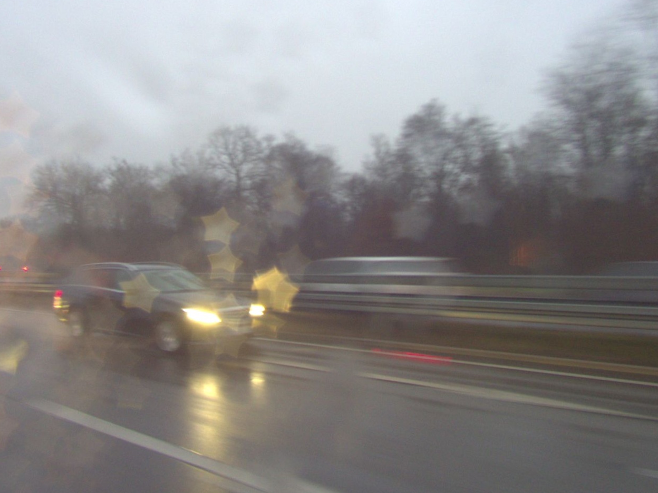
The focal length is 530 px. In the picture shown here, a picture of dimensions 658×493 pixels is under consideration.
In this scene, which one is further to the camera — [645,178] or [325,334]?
[645,178]

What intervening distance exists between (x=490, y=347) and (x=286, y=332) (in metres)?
3.85

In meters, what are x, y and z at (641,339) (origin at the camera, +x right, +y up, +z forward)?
(4.70, -1.39, 8.75)

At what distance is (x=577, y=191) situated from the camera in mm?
31514

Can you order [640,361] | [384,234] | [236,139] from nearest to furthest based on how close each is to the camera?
[236,139], [640,361], [384,234]

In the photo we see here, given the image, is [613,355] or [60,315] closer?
[613,355]

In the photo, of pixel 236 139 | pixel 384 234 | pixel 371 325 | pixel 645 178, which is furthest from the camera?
pixel 384 234

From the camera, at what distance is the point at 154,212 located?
52899 millimetres

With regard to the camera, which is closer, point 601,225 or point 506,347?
point 506,347

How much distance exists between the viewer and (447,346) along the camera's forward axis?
902cm

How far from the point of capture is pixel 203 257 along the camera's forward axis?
53513mm

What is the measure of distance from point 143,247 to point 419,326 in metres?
51.6

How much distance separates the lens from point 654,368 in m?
7.40

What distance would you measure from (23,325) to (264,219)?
38756 mm

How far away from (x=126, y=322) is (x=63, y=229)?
61.6 meters

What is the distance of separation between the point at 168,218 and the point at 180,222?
262 inches

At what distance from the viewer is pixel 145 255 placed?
2149 inches

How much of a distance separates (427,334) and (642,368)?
321 centimetres

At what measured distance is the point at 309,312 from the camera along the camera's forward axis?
40.0 feet

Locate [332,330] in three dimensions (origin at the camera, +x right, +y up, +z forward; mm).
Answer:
(56, -1610, 10458)

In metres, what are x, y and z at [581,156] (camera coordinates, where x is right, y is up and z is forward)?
(13.69, 4.80, 31.29)

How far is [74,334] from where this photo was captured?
9.80 meters

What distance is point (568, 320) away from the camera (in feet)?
28.7
